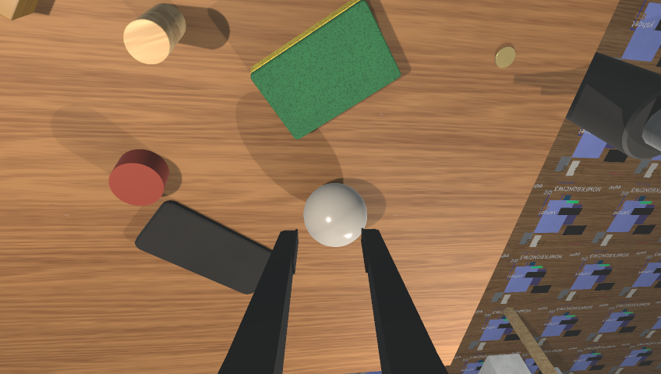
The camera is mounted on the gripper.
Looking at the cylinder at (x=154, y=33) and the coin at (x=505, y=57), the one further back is the coin.
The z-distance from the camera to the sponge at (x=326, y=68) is 33.1 cm.
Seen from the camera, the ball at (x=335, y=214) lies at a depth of 37.4 cm.
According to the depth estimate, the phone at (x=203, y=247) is 43.6 cm from the camera.
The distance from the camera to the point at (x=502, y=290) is 199.3 cm.
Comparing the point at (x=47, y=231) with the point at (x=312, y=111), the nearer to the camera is the point at (x=312, y=111).
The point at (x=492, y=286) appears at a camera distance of 196.3 cm.
